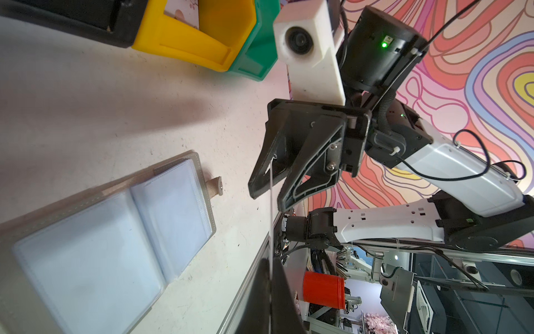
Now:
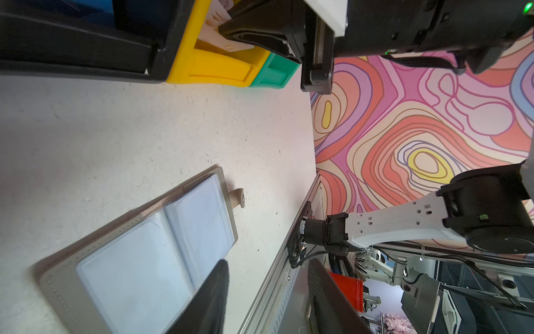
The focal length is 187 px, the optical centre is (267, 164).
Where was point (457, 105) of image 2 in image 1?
[422, 106]
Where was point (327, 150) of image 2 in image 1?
hidden
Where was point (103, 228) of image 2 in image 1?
[53, 206]
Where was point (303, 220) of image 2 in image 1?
[284, 218]
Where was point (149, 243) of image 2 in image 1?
[111, 226]
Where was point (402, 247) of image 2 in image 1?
[379, 242]
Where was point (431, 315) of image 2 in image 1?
[407, 305]
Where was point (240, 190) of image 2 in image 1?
[218, 179]
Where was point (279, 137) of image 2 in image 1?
[259, 131]
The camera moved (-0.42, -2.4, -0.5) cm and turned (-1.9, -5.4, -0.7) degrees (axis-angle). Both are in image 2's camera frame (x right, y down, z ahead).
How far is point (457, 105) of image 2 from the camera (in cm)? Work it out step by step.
Match in image 1: (422, 106)
Lens distortion: small
Without the rotation = (422, 106) rotated by (1.9, 5.4, 0.7) degrees = (457, 96)
Shift in y = 96 - 105 = -9 px, too small to triangulate
Estimated depth ≈ 53.4 cm
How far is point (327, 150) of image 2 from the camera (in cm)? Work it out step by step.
Match in image 1: hidden, so can't triangulate
Estimated depth ≈ 73.0 cm
